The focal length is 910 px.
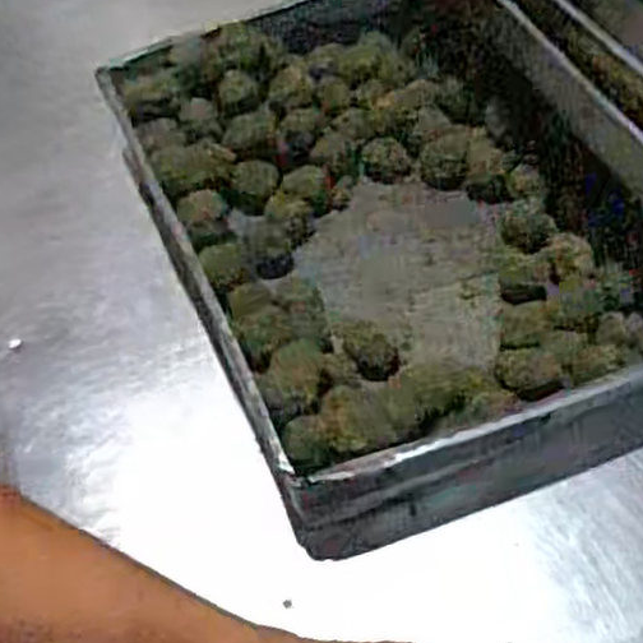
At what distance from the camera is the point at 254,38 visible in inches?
25.93

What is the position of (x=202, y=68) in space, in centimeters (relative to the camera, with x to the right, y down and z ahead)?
(-7.8, -17.1, 64.0)

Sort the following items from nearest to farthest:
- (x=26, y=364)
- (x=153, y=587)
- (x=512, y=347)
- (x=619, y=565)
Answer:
(x=153, y=587)
(x=619, y=565)
(x=512, y=347)
(x=26, y=364)

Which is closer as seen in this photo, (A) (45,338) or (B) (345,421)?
(B) (345,421)

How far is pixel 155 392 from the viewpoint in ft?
1.901

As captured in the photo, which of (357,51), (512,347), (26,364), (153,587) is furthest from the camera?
(357,51)

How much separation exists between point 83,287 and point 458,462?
0.943ft

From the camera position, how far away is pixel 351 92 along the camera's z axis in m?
0.662

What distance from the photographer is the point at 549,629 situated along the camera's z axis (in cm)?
45.7

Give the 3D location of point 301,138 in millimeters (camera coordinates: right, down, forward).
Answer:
(-12, -127, 647)

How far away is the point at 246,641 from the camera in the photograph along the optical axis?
36.7cm

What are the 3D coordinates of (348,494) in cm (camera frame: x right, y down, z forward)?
(1.5, 9.3, 48.6)

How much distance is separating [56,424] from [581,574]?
1.048 feet

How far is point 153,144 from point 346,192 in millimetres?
130

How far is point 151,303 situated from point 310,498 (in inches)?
7.84

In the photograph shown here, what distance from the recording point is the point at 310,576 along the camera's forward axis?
19.32 inches

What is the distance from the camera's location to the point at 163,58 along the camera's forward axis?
64.5 centimetres

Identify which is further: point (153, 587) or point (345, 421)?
point (345, 421)

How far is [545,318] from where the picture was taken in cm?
55.0

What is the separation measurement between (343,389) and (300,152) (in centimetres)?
20.8

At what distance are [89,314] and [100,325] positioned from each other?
0.043 ft

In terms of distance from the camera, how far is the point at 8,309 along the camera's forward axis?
0.632 meters

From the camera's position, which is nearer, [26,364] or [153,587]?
[153,587]
